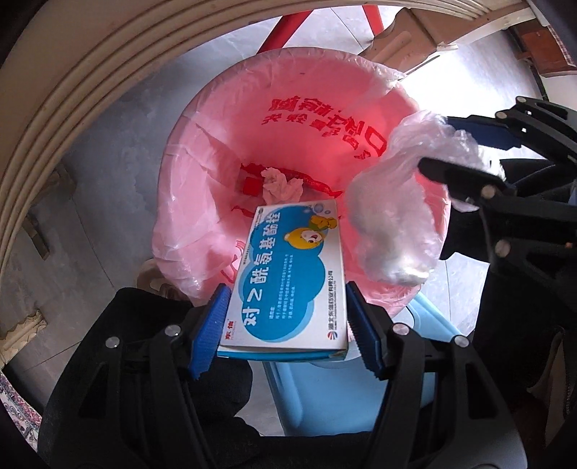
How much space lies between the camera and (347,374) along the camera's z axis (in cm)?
26.1

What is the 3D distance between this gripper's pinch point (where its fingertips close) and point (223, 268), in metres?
0.086

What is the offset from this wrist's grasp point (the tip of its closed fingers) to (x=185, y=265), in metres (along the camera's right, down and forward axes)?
(-0.075, -0.010, 0.019)

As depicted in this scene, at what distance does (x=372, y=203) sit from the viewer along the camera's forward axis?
0.399 ft

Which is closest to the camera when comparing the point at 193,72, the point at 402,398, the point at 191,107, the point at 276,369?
the point at 402,398

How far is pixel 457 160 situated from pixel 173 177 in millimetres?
176

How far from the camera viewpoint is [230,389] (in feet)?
0.559

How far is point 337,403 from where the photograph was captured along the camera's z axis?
0.219 metres

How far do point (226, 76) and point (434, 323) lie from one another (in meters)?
0.444

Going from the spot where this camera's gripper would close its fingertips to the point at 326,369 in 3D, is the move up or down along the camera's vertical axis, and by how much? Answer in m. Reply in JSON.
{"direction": "down", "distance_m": 0.167}

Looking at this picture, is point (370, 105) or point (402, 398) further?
point (370, 105)

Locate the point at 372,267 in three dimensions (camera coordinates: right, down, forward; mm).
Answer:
(53, 22, 131)

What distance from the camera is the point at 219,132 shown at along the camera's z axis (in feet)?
0.592

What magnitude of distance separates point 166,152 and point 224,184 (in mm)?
148

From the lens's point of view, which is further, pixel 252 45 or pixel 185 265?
pixel 252 45

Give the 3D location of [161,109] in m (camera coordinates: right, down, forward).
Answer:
(-0.262, -0.252, 0.350)

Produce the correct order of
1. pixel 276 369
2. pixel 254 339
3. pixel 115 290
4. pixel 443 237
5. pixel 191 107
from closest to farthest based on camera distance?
1. pixel 254 339
2. pixel 191 107
3. pixel 443 237
4. pixel 276 369
5. pixel 115 290

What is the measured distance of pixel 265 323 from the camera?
96 millimetres

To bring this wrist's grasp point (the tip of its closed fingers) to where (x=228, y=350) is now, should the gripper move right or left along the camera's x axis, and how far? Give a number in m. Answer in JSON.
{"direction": "left", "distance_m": 0.028}

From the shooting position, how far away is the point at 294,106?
0.223 metres

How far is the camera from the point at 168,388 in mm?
45

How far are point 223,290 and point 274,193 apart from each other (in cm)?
30.6

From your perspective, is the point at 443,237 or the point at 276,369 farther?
the point at 276,369

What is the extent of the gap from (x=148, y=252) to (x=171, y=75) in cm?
38.5

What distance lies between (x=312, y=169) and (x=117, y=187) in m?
0.407

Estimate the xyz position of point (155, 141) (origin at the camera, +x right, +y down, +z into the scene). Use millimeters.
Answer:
(-268, -182, 361)

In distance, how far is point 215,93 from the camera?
13.1cm
